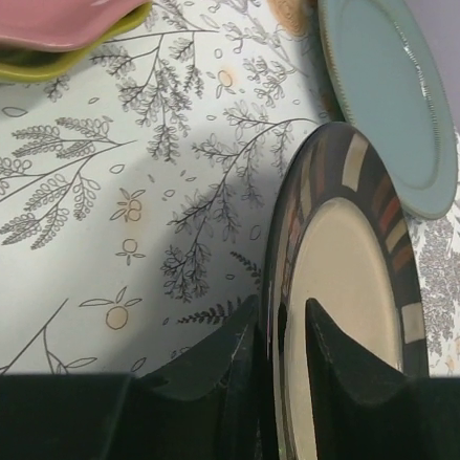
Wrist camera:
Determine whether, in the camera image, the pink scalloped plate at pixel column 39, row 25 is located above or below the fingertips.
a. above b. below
a

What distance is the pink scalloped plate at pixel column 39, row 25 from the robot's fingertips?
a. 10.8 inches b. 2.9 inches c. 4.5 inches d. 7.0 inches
c

